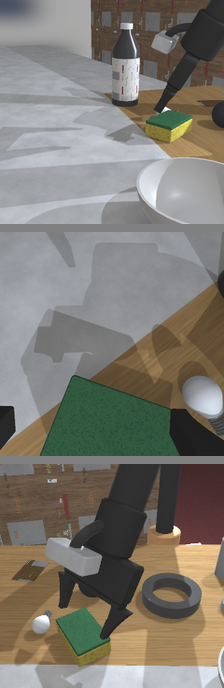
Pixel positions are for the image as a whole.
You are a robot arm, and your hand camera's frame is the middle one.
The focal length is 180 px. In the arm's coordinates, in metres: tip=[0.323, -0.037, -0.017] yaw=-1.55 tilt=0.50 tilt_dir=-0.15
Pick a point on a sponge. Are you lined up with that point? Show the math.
Sponge: pixel (108, 424)
Going straight down, the gripper lands at: (92, 416)
Gap right in the picture ≈ 0.011 m
Gap up in the picture ≈ -0.005 m
Picture right, in the arm's axes = (cos(yaw), sin(yaw)) = (cos(-1.55), sin(-1.55)) = (0.021, -1.000)
Picture up, in the arm's axes = (-sin(yaw), cos(yaw)) = (1.000, 0.021)
Move = gap right × picture right + gap up × picture up = 0.011 × (0.021, -1.000) + (-0.005) × (1.000, 0.021) = (-0.005, -0.011) m
Target = tip + move = (0.323, -0.037) + (-0.005, -0.011) = (0.318, -0.048) m
Length of the move = √((-0.005)² + (-0.011)²) = 0.012 m
Lined up (within 0.02 m)? 0.012 < 0.02, so yes
